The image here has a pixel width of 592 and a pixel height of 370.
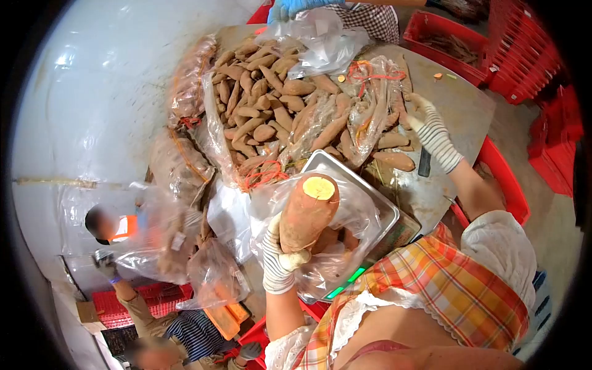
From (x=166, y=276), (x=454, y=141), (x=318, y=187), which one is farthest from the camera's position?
(x=166, y=276)

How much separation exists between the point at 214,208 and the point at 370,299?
76.9 centimetres

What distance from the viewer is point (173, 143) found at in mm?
825

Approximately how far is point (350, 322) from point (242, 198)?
2.122 feet

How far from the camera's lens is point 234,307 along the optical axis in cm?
67.7

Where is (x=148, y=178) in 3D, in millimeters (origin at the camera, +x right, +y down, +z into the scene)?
(-1364, -57, 1300)

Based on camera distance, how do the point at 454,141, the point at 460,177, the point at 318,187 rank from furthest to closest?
the point at 454,141 → the point at 460,177 → the point at 318,187

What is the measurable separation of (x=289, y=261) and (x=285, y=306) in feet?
0.423

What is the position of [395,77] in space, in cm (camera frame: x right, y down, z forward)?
(26.4, -29.6, 41.4)

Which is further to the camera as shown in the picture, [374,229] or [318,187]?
[374,229]

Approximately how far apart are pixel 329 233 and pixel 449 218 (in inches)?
41.21

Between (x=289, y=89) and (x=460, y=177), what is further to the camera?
(x=289, y=89)

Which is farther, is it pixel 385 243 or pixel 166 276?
pixel 166 276

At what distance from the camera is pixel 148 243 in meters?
1.113

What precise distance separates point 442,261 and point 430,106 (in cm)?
28.6

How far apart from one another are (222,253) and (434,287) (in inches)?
31.26

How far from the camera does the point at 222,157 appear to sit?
0.676 meters

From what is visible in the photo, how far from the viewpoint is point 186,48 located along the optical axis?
83.3cm

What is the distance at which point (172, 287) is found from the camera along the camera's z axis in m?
1.917

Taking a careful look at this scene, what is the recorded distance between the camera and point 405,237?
400 millimetres

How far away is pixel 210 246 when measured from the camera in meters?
0.788

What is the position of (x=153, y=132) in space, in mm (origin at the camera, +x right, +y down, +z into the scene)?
(-1200, -421, 1156)

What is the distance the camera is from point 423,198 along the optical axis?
1.367 ft
